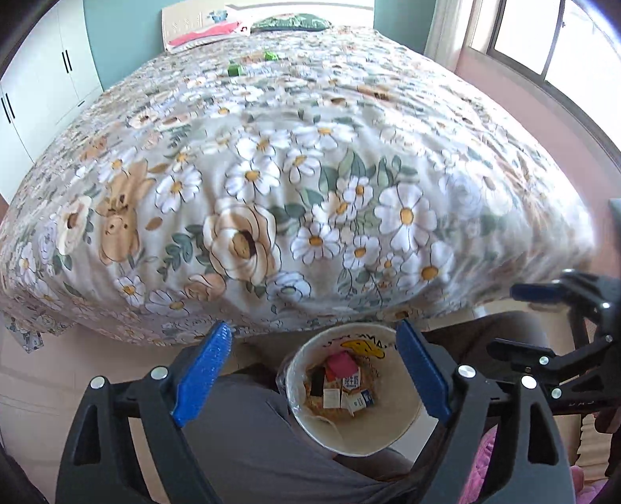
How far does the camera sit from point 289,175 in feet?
0.832

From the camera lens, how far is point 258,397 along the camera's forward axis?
12.58 inches

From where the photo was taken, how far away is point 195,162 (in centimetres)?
25.9

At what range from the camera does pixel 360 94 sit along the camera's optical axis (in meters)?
0.395

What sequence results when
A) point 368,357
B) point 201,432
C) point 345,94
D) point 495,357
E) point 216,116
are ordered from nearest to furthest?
point 495,357 → point 201,432 → point 216,116 → point 345,94 → point 368,357

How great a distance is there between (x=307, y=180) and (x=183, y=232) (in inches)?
5.64

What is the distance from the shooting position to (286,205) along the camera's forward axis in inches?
9.63

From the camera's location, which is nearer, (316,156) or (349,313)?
(316,156)

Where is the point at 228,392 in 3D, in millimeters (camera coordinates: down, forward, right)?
(202, 294, -120)

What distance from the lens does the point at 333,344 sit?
0.520m

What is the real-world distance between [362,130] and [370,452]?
49.2 centimetres

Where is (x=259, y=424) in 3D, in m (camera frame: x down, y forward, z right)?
(0.219, 0.248, -0.067)

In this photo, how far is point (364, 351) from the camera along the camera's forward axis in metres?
0.531

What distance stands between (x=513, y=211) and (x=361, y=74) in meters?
0.504

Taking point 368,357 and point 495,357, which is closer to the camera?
point 495,357

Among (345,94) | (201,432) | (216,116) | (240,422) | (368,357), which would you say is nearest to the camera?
(201,432)

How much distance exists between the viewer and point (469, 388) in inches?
2.31

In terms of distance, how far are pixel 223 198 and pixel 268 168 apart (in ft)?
0.196

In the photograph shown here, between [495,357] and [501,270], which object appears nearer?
[495,357]

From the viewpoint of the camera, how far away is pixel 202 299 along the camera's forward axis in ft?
0.861

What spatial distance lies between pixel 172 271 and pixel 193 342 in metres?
0.235

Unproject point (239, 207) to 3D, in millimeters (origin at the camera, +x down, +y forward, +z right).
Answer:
(-46, 242, -74)

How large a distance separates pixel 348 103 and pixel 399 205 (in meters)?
0.234
